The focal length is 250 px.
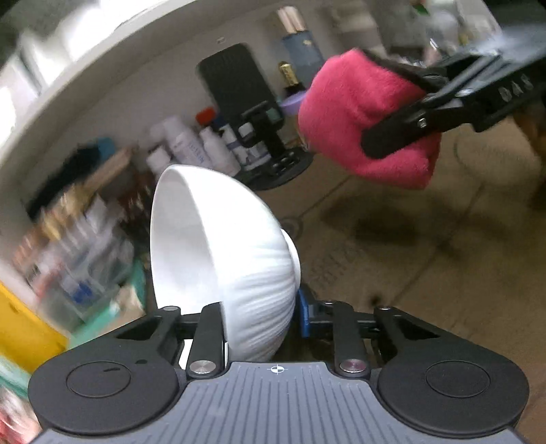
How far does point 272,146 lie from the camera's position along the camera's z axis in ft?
0.93

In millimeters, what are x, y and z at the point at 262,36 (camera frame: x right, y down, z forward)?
(-25, -322, 332)

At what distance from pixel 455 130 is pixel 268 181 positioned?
0.23m

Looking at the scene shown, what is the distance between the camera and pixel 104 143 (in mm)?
293

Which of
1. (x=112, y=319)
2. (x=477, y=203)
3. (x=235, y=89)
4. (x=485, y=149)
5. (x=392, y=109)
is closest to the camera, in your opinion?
(x=392, y=109)

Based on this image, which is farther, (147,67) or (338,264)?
(147,67)

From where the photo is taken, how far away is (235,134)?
26.7 cm

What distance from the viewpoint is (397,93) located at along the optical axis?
10.5 centimetres

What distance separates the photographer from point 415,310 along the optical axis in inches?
4.93

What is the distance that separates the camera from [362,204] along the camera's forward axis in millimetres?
207

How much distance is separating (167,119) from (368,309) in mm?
304

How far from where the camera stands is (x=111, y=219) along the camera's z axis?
9.73 inches

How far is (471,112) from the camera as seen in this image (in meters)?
0.08

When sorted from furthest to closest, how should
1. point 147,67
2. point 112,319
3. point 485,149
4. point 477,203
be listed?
point 147,67, point 112,319, point 485,149, point 477,203

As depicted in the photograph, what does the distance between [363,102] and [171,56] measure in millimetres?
339

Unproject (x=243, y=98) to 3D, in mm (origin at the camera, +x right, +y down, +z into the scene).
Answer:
(-37, -145, 251)

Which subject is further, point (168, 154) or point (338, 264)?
point (168, 154)

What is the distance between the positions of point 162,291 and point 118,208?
177 mm

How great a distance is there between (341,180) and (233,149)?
15.7 centimetres

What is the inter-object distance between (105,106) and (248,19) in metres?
0.27

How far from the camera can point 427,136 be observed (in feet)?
0.35

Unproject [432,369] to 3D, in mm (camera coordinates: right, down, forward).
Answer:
(40, 36, 50)

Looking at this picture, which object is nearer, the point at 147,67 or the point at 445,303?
the point at 445,303
